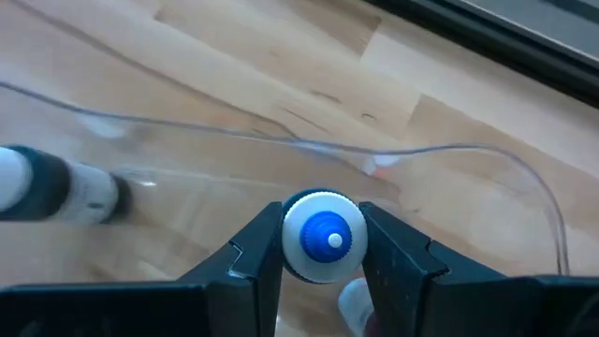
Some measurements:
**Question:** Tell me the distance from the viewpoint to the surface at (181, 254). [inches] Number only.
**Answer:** 8.2

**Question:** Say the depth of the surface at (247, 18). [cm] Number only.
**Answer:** 25.0

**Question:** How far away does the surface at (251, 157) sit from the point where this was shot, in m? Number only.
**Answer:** 0.224

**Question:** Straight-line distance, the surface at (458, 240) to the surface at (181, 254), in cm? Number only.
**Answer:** 19.2

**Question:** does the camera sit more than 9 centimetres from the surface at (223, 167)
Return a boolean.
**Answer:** true

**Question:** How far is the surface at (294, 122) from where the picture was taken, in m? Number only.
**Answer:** 0.230

